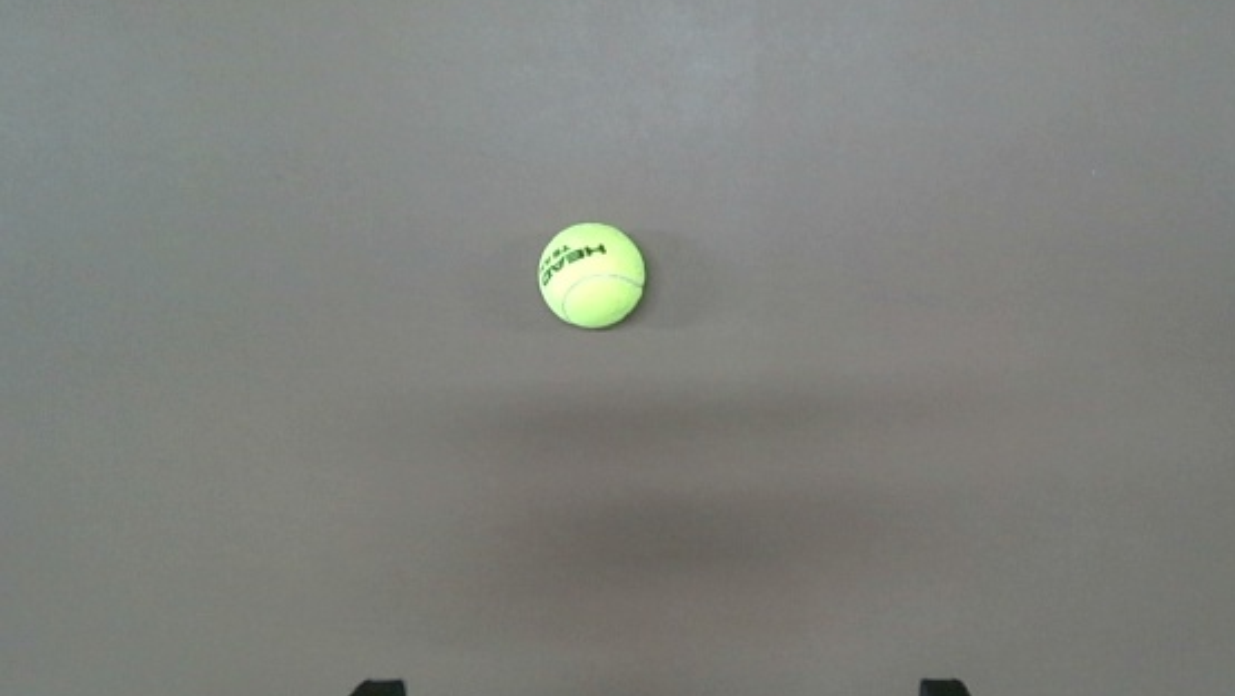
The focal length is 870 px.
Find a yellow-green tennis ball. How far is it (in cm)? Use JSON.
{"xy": [591, 266], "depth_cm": 52.2}
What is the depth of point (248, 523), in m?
0.61
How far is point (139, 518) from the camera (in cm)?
61.1
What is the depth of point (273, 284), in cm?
58.1
